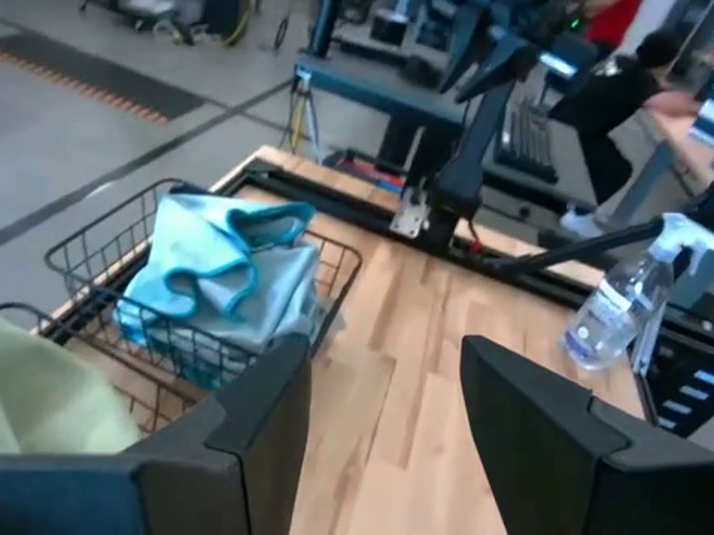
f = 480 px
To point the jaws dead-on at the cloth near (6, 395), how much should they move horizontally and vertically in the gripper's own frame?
Shift 26.0 centimeters to the left and 15.1 centimeters down.
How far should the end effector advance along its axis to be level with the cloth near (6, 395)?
Something like 20.2 centimeters.
